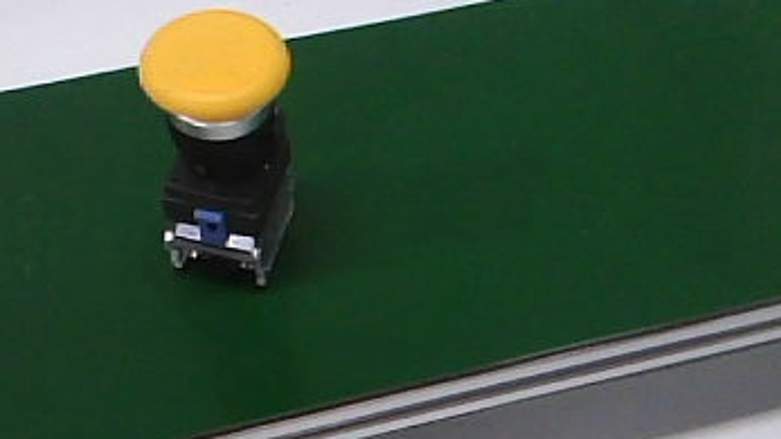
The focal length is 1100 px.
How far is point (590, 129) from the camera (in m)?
0.37
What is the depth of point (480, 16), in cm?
40.1
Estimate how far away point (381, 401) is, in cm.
31.2
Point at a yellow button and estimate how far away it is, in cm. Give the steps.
Location: (212, 66)
Edges: (140, 65), (289, 65)
Size in pixels = 289 − 140 = 149 px
True size ≈ 3.7 cm
Distance = focal length × true size ÷ size in pixels = 1100 × 3.7 ÷ 149 = 27.3 cm
